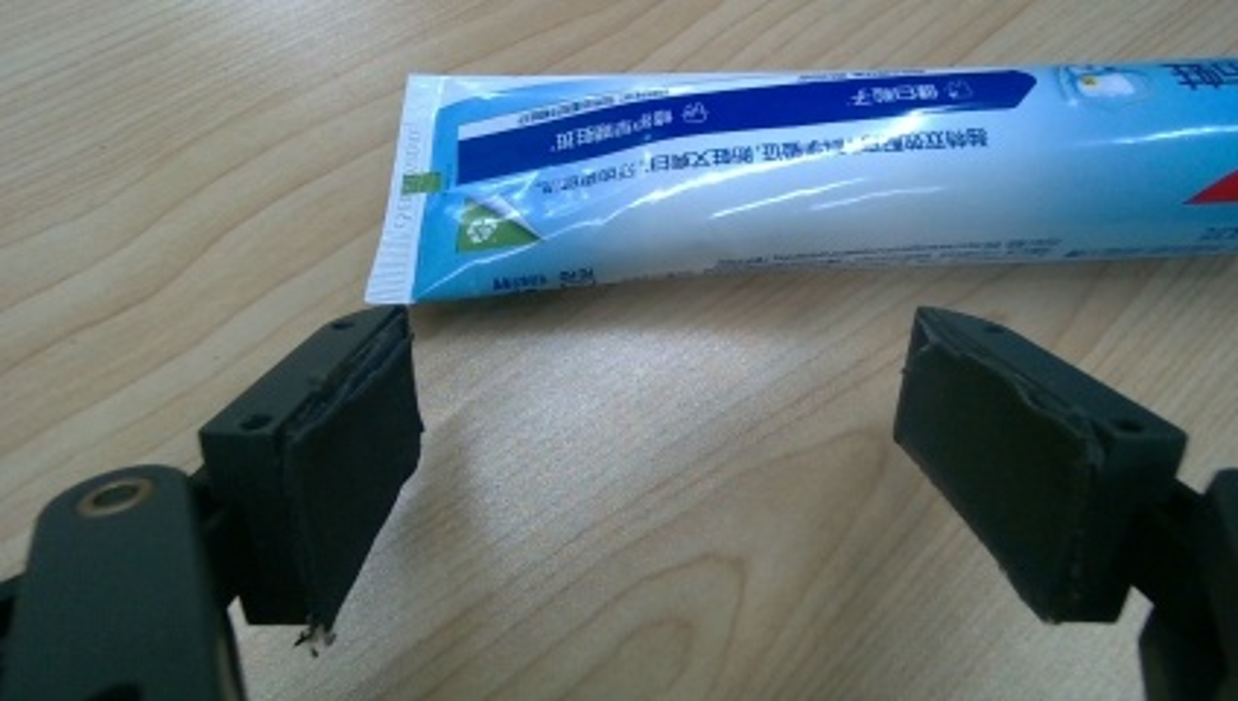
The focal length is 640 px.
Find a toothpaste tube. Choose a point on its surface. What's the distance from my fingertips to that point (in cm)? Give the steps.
Where the fingertips would meet: at (675, 361), depth ≈ 11.2 cm
Toothpaste tube: at (579, 182), depth ≈ 12.0 cm
Forward = object depth − fingertip depth = 12.0 − 11.2 = 0.8 cm
Right of the fingertips ≈ -1.7 cm
Down from the fingertips ≈ -3.4 cm
Total distance = √(forward² + right² + down²) = √(0.8² + (-1.7)² + (-3.4)²) = 3.9 cm
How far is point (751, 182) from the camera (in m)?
0.11
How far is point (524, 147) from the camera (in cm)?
12.8
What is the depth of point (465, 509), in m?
0.11
